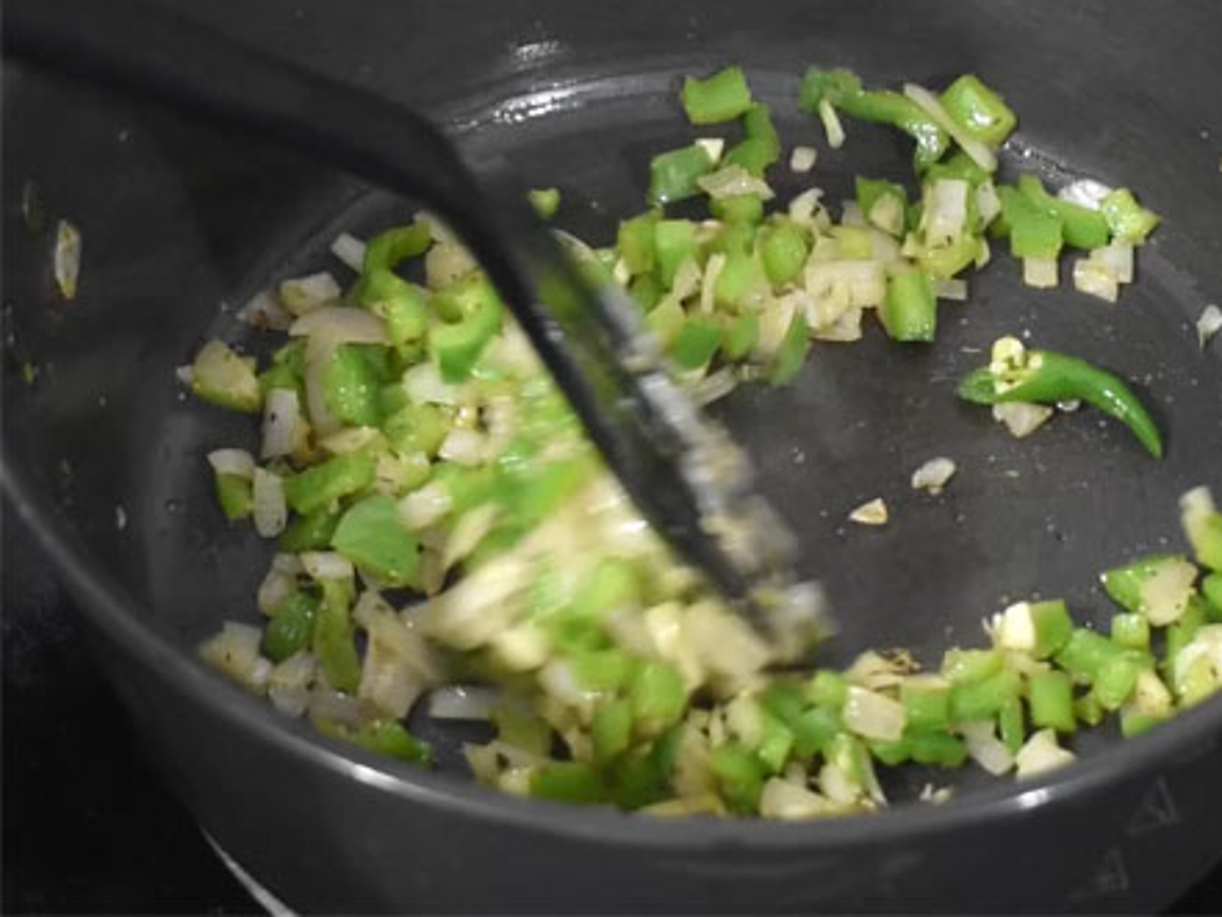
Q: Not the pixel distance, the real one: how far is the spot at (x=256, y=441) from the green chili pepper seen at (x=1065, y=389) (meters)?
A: 0.156 m
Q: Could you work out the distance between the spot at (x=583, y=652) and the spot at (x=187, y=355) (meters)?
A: 0.116 m
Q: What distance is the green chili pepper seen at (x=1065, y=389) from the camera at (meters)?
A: 0.645 m
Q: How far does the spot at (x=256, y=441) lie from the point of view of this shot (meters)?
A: 0.641 m
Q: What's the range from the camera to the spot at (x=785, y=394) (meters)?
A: 0.651 m
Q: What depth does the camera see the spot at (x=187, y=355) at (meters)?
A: 0.656 m
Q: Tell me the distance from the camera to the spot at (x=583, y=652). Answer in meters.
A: 0.593 m
